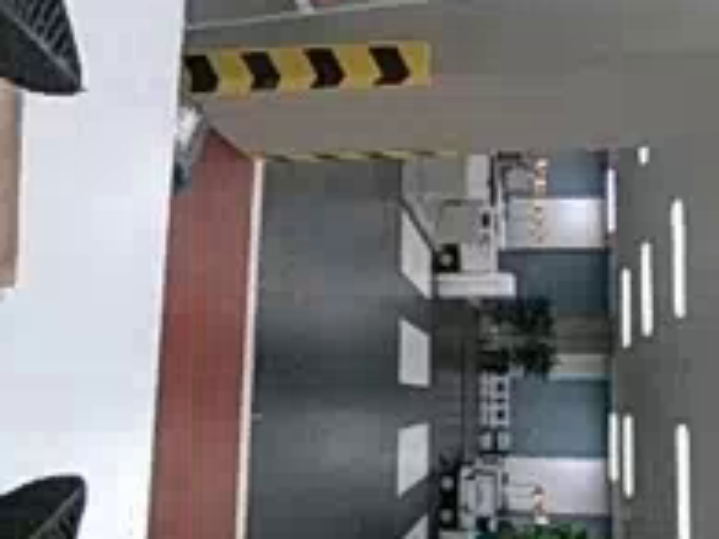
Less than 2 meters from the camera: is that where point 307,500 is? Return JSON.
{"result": false}
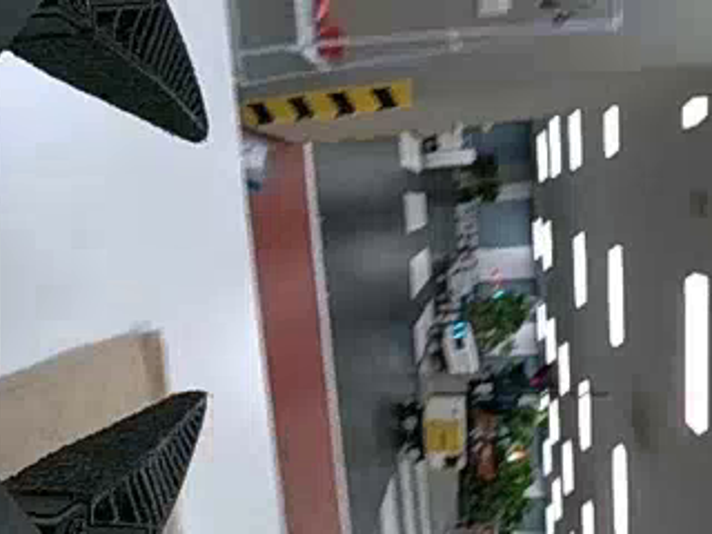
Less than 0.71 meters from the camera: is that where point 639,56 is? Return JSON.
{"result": false}
